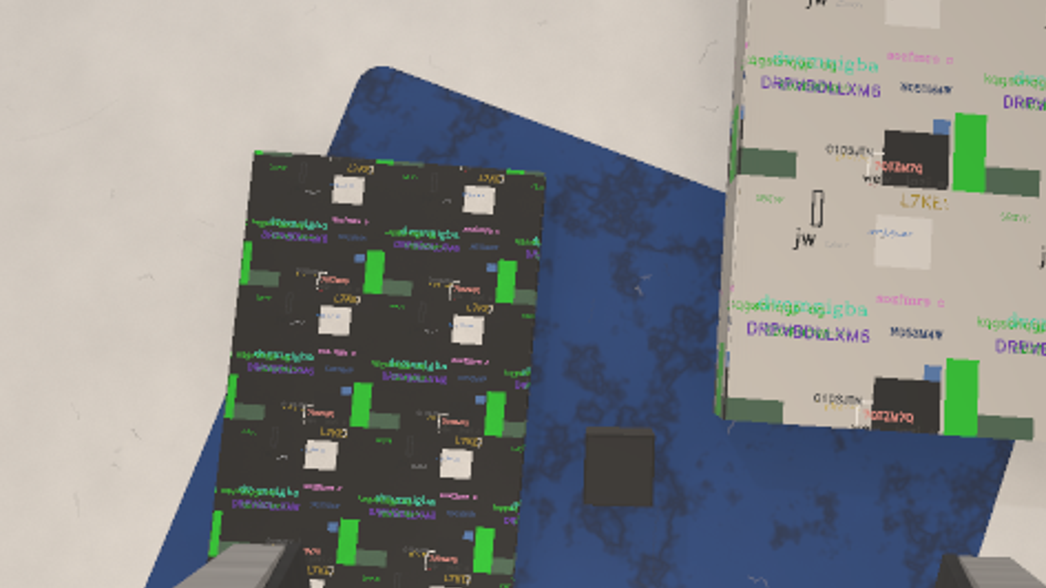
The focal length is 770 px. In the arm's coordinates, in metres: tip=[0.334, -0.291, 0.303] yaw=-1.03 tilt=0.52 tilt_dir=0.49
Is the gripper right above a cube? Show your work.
Cube: pixel (618, 467)
Spot straight below the gripper: (612, 420)
Error right in the image ≈ 0.002 m
Error up in the image ≈ -0.014 m
Image right, in the arm's axes = (cos(yaw), sin(yaw)) = (cos(-1.03), sin(-1.03)) = (0.515, -0.857)
Image up, in the arm's axes = (-sin(yaw), cos(yaw)) = (0.857, 0.515)
Move = error right · image right + error up · image up = 0.002 · (0.515, -0.857) + (-0.014) · (0.857, 0.515) = (-0.011, -0.009) m
Goal = tip + move = (0.334, -0.291) + (-0.011, -0.009) = (0.323, -0.300) m
Length of the move = √((-0.011)² + (-0.009)²) = 0.014 m
Lined up (within 0.02 m)? 0.014 < 0.02, so yes
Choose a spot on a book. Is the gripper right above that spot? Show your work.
Book: pixel (383, 374)
Spot straight below the gripper: (612, 420)
Error right in the image ≈ -0.095 m
Error up in the image ≈ 0.020 m
Image right, in the arm's axes = (cos(yaw), sin(yaw)) = (cos(-1.03), sin(-1.03)) = (0.515, -0.857)
Image up, in the arm's axes = (-sin(yaw), cos(yaw)) = (0.857, 0.515)
Move = error right · image right + error up · image up = -0.095 · (0.515, -0.857) + 0.020 · (0.857, 0.515) = (-0.032, 0.092) m
Goal = tip + move = (0.334, -0.291) + (-0.032, 0.092) = (0.302, -0.199) m
Length of the move = √((-0.032)² + 0.092²) = 0.097 m
Lined up (within 0.02 m)? 0.097 ≥ 0.02, so no
